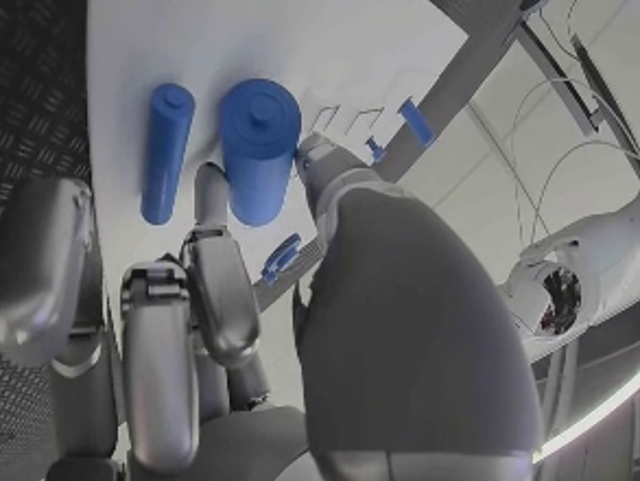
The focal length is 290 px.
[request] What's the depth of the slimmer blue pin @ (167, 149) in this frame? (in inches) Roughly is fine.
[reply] 4
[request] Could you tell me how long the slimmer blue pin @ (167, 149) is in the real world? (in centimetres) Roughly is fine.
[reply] 5
